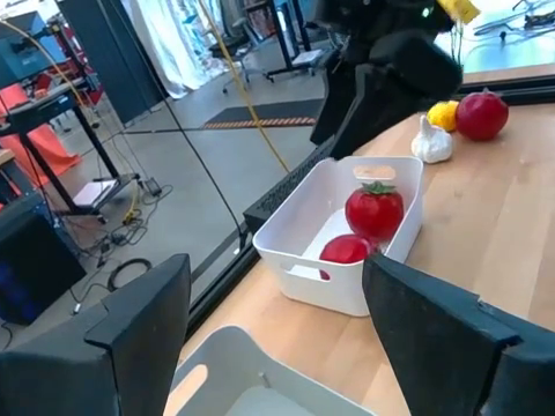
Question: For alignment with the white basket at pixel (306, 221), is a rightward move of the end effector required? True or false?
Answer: true

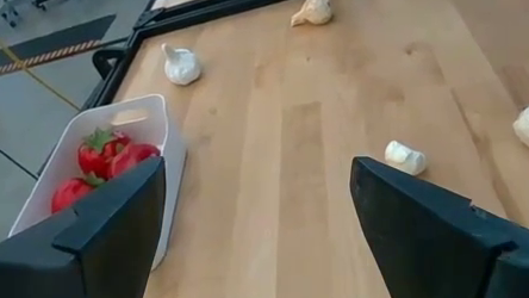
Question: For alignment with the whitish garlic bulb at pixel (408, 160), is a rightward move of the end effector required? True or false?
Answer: true

